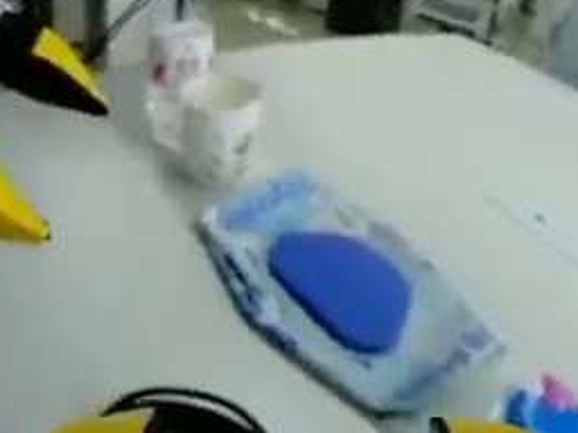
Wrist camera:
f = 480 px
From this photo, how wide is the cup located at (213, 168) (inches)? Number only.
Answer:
2.3
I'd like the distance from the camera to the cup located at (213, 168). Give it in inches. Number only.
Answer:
15.0
